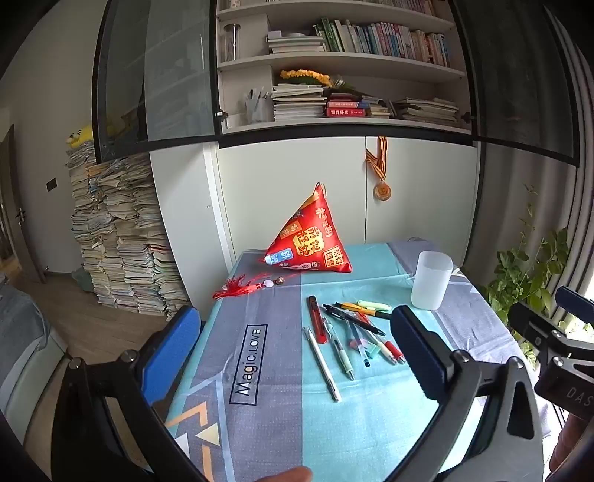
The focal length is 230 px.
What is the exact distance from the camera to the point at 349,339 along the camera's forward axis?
34.4cm

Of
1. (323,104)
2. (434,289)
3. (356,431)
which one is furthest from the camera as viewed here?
(323,104)

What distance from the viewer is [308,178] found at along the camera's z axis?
756mm

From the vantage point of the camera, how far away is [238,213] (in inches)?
32.12

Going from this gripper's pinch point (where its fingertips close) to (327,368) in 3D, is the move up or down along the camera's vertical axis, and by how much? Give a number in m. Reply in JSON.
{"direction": "down", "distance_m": 0.149}

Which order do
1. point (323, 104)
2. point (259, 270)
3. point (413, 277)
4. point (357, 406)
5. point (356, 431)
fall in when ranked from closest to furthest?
point (356, 431) → point (357, 406) → point (413, 277) → point (259, 270) → point (323, 104)

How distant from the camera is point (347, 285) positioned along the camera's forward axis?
47.4cm

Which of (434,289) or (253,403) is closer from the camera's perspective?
(253,403)

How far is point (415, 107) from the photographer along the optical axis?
736 millimetres

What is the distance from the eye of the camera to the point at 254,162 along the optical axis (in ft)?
2.41

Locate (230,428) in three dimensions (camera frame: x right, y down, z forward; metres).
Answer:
(-0.086, 0.237, 0.208)

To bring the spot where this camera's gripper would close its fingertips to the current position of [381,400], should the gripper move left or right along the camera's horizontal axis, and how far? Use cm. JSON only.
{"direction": "right", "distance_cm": 11.0}

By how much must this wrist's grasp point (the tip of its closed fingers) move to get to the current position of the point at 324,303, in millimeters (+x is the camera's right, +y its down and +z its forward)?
(52, 85, 300)

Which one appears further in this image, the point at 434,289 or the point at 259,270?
the point at 259,270

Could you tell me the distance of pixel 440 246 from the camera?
2.821ft

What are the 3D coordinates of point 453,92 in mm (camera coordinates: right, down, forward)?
(700, -673, 679)

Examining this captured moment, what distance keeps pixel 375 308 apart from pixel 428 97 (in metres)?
1.09

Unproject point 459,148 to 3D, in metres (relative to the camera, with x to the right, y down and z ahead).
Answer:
(0.635, -0.367, 0.677)

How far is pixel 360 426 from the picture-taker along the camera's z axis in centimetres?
20.4

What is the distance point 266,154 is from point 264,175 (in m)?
0.07

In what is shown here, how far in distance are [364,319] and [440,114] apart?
2.996ft

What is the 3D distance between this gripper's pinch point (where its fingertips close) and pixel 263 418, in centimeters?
21.8

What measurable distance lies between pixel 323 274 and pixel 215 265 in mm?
497

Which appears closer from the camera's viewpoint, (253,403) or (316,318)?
(253,403)

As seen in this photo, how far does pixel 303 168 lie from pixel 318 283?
1.384ft

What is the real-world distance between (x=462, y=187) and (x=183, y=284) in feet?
4.35

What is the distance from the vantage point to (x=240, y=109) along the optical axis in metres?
0.73
